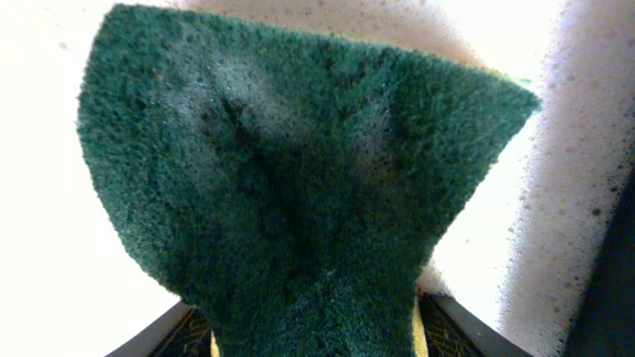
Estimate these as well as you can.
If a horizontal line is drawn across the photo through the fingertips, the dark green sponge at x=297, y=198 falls above it.
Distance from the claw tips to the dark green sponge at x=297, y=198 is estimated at 3.2 centimeters.
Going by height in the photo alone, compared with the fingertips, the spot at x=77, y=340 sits lower.
